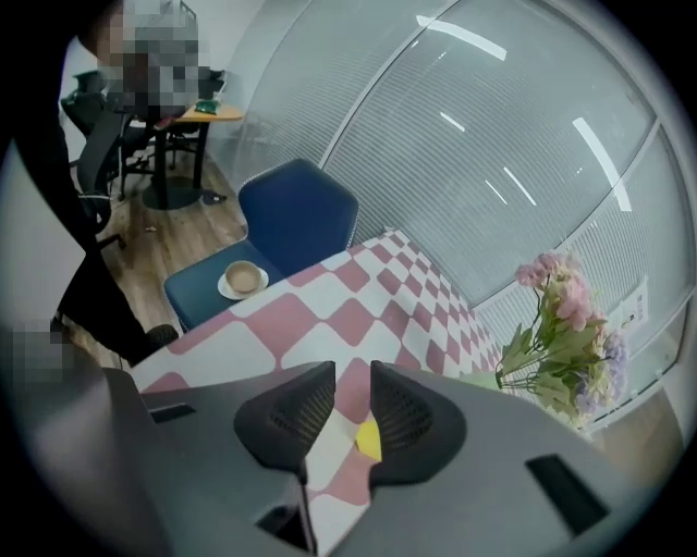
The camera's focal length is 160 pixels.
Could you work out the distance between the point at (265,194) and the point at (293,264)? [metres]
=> 0.280 meters
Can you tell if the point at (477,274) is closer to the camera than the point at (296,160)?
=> no
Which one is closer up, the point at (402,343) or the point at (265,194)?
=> the point at (402,343)
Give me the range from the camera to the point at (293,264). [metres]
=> 0.622 meters
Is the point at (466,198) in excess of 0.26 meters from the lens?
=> yes
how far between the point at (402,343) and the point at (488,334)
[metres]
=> 0.734 meters
